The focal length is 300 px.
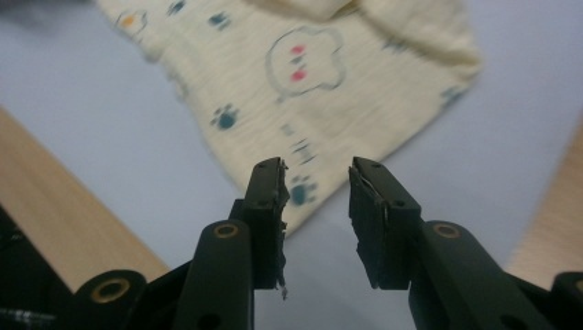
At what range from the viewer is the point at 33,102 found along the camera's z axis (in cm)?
23.0

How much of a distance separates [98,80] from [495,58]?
0.911 ft

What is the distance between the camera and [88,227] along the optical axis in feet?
0.64

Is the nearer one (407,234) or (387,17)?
(407,234)

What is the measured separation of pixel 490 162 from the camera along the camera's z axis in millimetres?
162

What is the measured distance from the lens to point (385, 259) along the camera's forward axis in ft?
0.24

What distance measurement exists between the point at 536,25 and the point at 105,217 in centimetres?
30.0

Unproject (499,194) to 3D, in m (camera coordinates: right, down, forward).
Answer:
(0.110, 0.016, 0.156)

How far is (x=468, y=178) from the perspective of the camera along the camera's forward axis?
0.16m

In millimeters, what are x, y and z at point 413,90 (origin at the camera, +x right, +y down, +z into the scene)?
(78, -47, 189)

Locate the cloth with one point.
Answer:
[303, 88]

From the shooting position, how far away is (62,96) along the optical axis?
0.23m

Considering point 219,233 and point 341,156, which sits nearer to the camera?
point 219,233

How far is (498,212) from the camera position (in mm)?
154

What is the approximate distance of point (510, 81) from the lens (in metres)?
0.18

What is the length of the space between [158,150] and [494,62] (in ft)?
0.72

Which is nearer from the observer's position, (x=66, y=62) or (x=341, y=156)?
(x=341, y=156)

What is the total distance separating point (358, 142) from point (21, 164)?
0.25 meters
